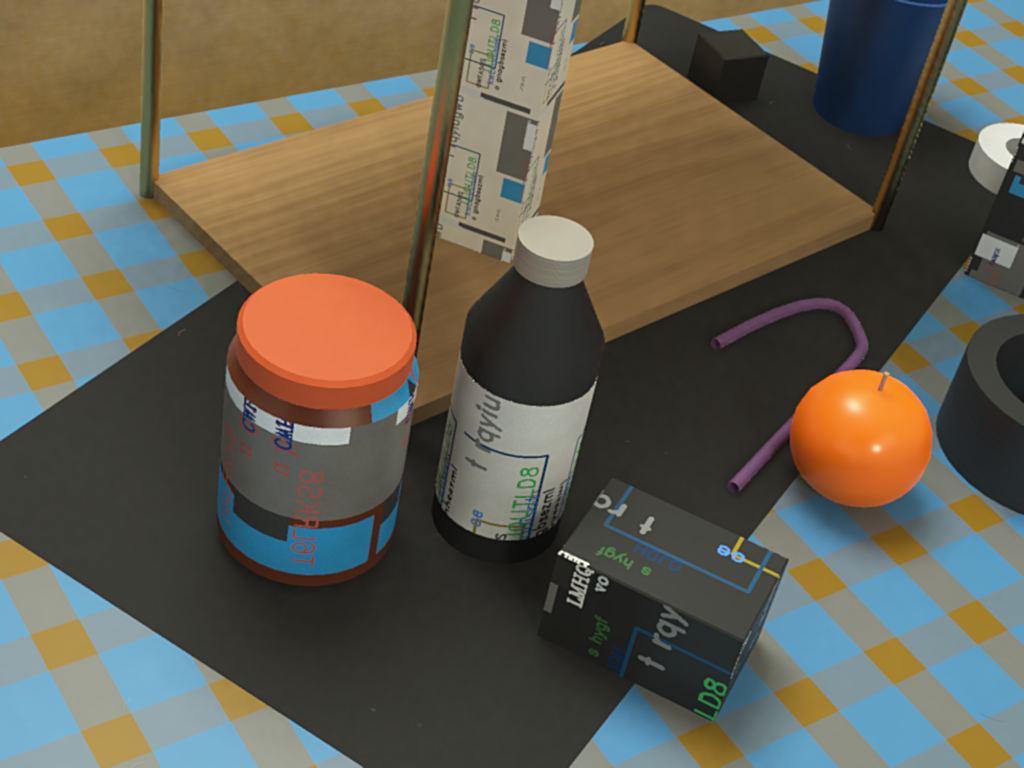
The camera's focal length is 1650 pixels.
- the jar at [315, 428] camera range: 62.9 cm.
- larger camera distance the bottle at [520, 399] or the spot at [464, 294]: The spot at [464, 294].
- Euclidean distance the block at [728, 65] to the bottle at [520, 399]: 45.5 cm.
- closer one (the spot at [55, 394], the block at [728, 65]): The spot at [55, 394].
- line length the spot at [55, 394] to the jar at [315, 428]: 18.7 cm.
